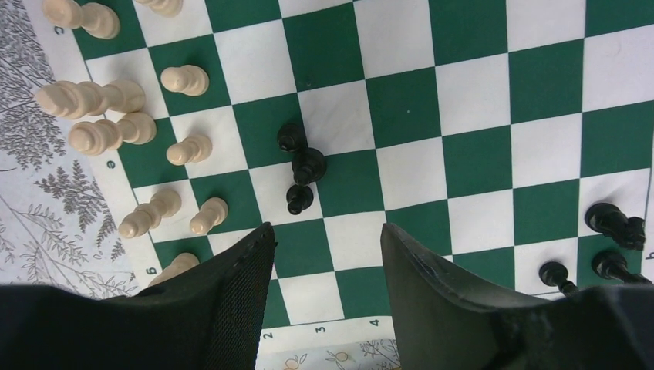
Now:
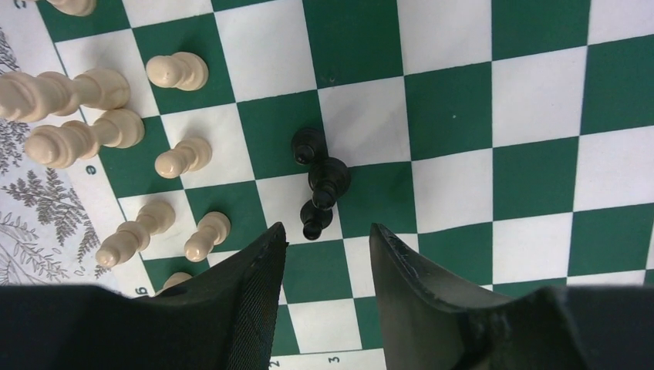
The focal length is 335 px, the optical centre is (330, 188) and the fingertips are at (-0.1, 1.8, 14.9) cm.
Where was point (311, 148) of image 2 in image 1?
[293, 138]
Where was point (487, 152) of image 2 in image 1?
[437, 140]
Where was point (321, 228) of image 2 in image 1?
[304, 206]
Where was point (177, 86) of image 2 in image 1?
[184, 92]
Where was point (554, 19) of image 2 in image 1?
[480, 32]
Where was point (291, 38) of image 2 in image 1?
[274, 52]
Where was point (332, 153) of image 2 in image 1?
[311, 144]
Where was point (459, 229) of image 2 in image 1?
[419, 206]
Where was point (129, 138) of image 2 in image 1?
[145, 135]
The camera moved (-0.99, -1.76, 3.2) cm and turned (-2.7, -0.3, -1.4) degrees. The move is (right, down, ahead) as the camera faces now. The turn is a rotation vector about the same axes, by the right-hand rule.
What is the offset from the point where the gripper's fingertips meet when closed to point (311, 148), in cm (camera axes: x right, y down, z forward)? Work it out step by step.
In image 1: (293, 138)
Lens distortion: small
Without the rotation = (293, 138) rotated by (2.7, 0.3, 1.4) degrees = (296, 121)
Parallax in y = 121 - 148 = -27 px
Pixels from centre = 121 - 188 = -67 px
Depth = (focal length · move down - pixels from centre · move ahead) / parallax = (335 · (-1.76) - (-67) · 3.2) / (-27) = (-589.6 - (-214.4)) / (-27) = -375.2 / (-27) = 13.9 cm
Right of the camera = (x - centre x) · depth / focal length = (311 - 330) · 13.9 / 335 = -0.8 cm
Down from the camera = (y - centre y) · depth / focal length = (148 - 188) · 13.9 / 335 = -1.7 cm
From the fingertips = (right, down, depth) - fingertips = (-0.8, -1.7, 13.9) - (-0.1, 1.8, 14.9) = (-0.7, -3.5, -1.0) cm
Between the fingers? no
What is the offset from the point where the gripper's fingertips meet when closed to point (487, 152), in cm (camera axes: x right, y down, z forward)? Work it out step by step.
In image 1: (437, 140)
Lens distortion: small
Without the rotation = (437, 140) rotated by (2.7, 0.3, 1.4) degrees = (441, 126)
Parallax in x = 441 - 487 = -46 px
Pixels from centre = 441 - 330 = 111 px
Depth = (focal length · move right - pixels from centre · move ahead) / parallax = (335 · (-0.99) - 111 · 3.2) / (-46) = (-331.65 - 355.2) / (-46) = -686.85 / (-46) = 14.9 cm
Right of the camera = (x - centre x) · depth / focal length = (487 - 330) · 14.9 / 335 = 7.0 cm
Down from the camera = (y - centre y) · depth / focal length = (152 - 188) · 14.9 / 335 = -1.6 cm
From the fingertips = (right, down, depth) - fingertips = (7.0, -1.6, 14.9) - (-0.1, 1.8, 14.9) = (7.1, -3.4, 0.0) cm
Between the fingers? no
